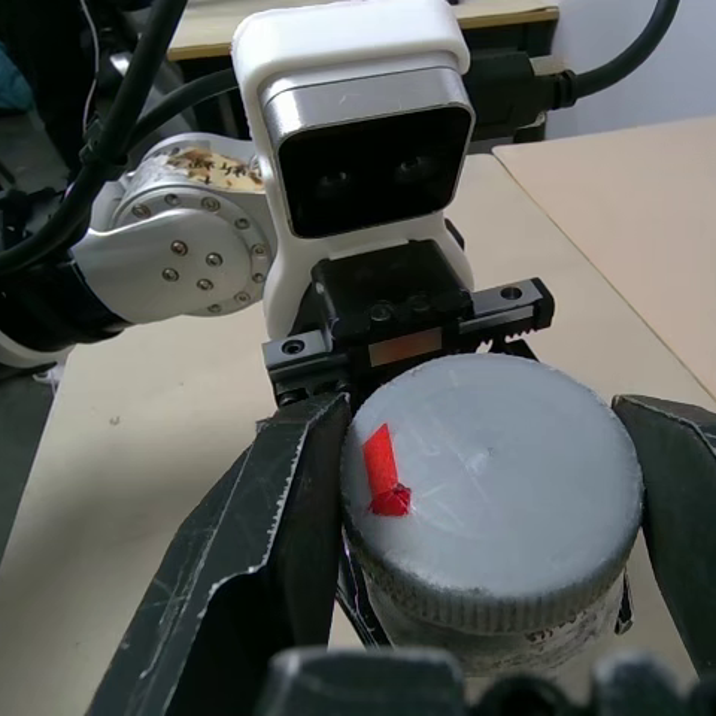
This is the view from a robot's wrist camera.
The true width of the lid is 4.2 cm.
